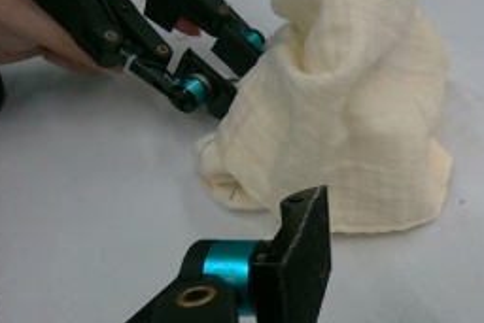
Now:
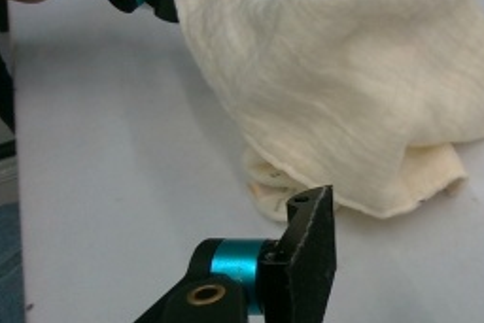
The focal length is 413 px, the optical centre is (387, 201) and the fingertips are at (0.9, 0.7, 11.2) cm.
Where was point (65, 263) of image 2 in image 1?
[27, 263]
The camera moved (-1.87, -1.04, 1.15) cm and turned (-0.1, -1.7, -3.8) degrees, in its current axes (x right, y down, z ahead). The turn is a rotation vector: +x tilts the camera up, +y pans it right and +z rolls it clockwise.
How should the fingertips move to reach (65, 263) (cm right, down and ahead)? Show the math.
In image 1: (27, 263)
Lens distortion: small
Corrected for the turn = (27, 263) rotated by (0.1, 1.7, 3.8) degrees = (45, 238)
Shift in y = 238 - 263 = -25 px
Pixels from centre = 238 - 201 = 37 px
Depth = (focal length * move down - pixels from centre * move ahead) / shift = (413 * (-1.04) - 37 * 1.15) / (-25) = (-429.52 - 42.55) / (-25) = -472.07 / (-25) = 18.9 cm
Right of the camera ≈ -14.9 cm
Down from the camera ≈ 2.9 cm
From the fingertips = (right, down, depth) - fingertips = (-14.9, 2.9, 18.9) - (0.9, 0.7, 11.2) = (-15.8, 2.2, 7.7) cm
If I closed now, would that point be between the fingertips? no
